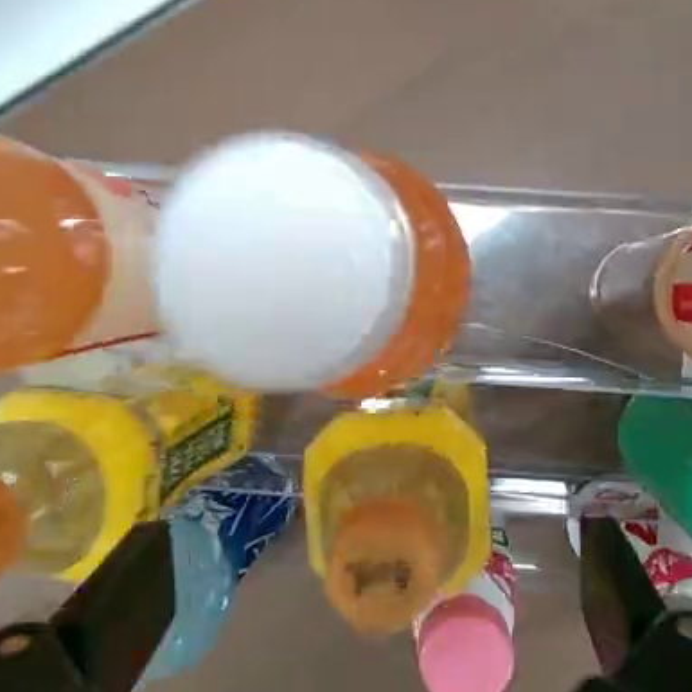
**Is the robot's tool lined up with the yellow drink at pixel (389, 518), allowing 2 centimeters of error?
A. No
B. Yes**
B

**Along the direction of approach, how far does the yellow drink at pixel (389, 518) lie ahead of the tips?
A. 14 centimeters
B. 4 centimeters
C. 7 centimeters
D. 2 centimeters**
D

